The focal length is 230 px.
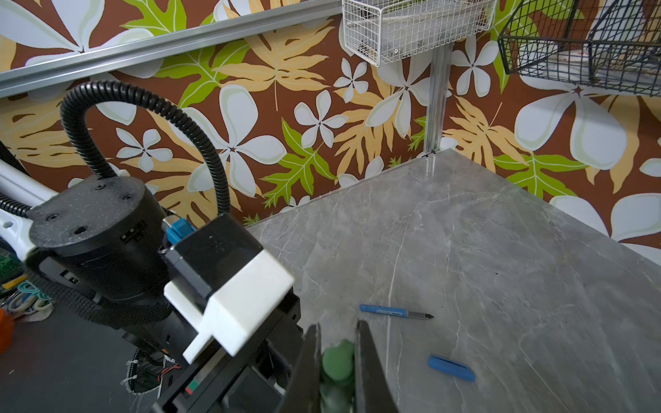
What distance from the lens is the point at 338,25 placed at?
51.9 cm

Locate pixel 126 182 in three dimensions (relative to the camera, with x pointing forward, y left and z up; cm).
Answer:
(15.3, 13.4, 1.4)

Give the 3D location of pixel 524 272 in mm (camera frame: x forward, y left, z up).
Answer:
(415, -347, -113)

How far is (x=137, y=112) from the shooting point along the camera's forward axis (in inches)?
18.31

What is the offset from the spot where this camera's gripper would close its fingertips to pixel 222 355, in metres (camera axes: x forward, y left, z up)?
(0.044, 0.063, -0.033)

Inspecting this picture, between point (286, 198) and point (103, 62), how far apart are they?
45.6 cm

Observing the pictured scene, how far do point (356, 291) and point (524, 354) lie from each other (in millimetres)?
258

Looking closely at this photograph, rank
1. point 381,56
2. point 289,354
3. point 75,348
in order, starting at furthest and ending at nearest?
point 75,348 > point 381,56 > point 289,354

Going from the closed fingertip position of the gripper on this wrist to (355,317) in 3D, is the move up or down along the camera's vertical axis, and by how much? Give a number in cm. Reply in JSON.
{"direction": "down", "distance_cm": 13.5}

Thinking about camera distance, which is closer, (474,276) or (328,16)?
(474,276)

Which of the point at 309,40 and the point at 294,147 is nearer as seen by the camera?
the point at 309,40

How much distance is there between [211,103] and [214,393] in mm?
524

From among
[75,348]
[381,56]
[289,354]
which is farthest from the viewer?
[75,348]

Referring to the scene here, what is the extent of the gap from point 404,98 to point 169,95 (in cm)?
59.1

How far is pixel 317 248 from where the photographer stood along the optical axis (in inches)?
21.37

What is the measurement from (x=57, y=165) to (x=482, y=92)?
95.1 cm

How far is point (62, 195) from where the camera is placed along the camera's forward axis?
0.483ft

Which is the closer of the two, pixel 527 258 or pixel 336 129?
pixel 527 258

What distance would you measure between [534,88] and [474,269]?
0.37 m

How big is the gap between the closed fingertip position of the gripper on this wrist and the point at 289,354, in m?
0.06

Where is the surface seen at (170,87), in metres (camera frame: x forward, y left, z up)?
(0.464, 0.319, 0.220)

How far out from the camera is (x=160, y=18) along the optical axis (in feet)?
1.34

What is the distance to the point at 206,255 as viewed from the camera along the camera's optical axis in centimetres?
9.4

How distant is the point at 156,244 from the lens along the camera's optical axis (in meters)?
0.15

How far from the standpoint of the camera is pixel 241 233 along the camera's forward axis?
0.11 m

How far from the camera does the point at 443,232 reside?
0.51 metres

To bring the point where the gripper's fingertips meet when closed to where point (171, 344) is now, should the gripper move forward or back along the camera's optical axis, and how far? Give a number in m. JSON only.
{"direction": "forward", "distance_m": 0.066}
